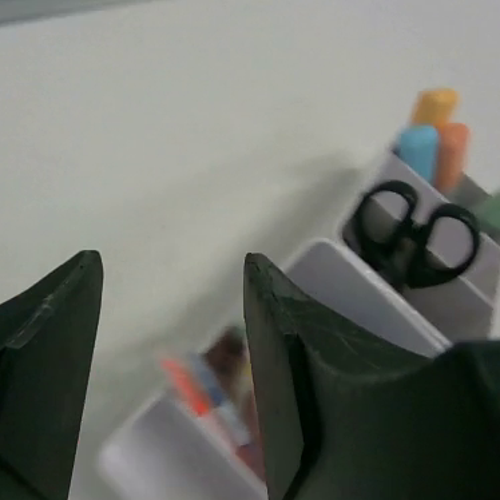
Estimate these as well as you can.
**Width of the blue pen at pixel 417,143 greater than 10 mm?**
yes

